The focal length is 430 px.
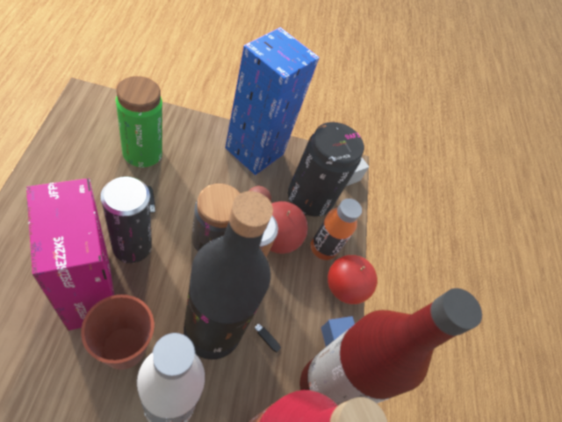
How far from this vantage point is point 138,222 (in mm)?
497

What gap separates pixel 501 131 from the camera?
2.23 metres

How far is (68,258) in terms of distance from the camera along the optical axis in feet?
1.28

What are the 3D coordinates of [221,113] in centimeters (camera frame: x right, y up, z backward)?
(-25.8, 42.0, -185.1)

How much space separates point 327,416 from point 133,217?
1.017 feet

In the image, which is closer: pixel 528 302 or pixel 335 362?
pixel 335 362

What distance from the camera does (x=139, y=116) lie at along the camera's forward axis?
1.862 feet

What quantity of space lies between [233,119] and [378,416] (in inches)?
19.66

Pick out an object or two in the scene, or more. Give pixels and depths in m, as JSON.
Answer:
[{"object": "jar", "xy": [325, 168], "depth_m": 0.586}, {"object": "bottle", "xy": [170, 380], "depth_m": 0.323}]

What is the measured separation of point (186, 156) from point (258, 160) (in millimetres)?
121

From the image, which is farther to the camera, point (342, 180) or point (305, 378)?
point (342, 180)

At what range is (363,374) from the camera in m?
0.39

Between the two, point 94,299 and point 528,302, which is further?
point 528,302

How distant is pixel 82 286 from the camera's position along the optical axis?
42.7 cm

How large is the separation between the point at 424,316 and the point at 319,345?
0.28 meters

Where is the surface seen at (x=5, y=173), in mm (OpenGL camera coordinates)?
(-960, 130, -1473)

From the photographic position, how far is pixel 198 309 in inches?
16.23

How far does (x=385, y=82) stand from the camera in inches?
87.54
